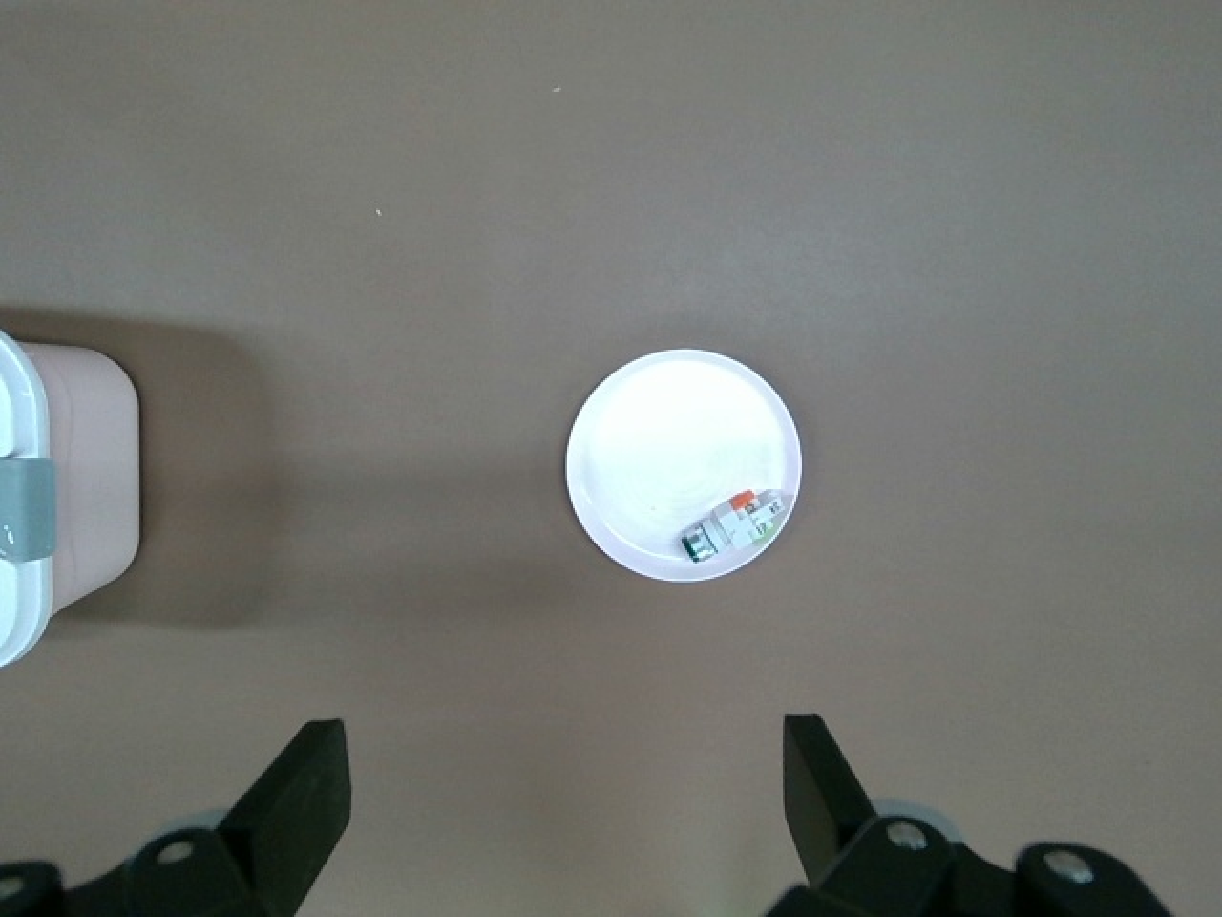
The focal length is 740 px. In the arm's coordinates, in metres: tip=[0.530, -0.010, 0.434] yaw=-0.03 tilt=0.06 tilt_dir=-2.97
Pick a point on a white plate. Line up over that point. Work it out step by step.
White plate: at (680, 430)
Spot straight below the gripper: (627, 466)
Error right in the picture ≈ 0.042 m
Error up in the picture ≈ 0.028 m
Picture right, in the arm's axes = (cos(yaw), sin(yaw)) = (cos(-0.03), sin(-0.03)) = (1.000, -0.030)
Picture up, in the arm's axes = (-sin(yaw), cos(yaw)) = (0.030, 1.000)
Move = error right × picture right + error up × picture up = 0.042 × (1.000, -0.030) + 0.028 × (0.030, 1.000) = (0.043, 0.027) m
Goal = tip + move = (0.530, -0.010) + (0.043, 0.027) = (0.573, 0.017) m
Length of the move = √(0.043² + 0.027²) = 0.051 m
Lined up before the move (within 0.02 m)? 0.051 ≥ 0.02, so no
